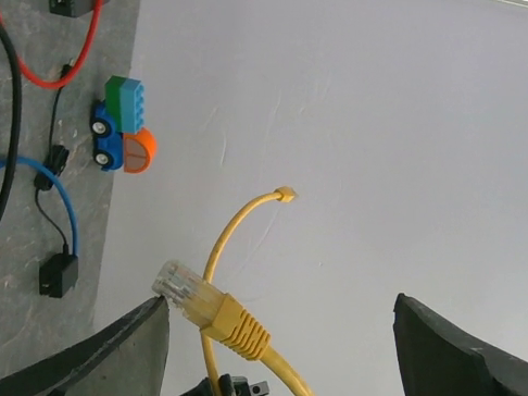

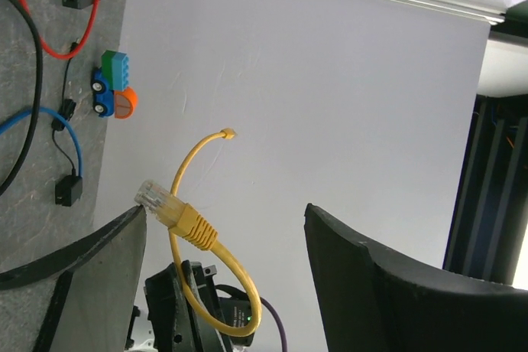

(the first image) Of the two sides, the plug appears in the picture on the left.
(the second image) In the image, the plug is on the left.
